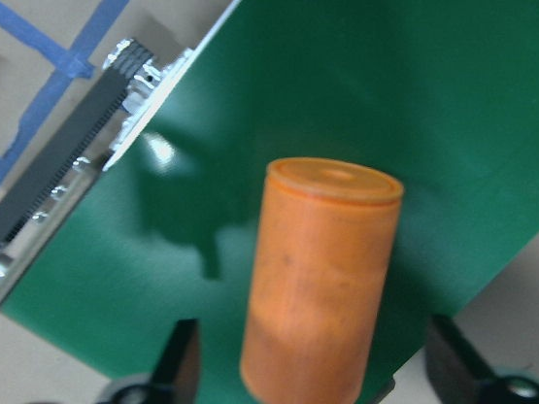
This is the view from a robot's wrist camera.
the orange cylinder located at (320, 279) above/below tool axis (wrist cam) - 0.025 metres up
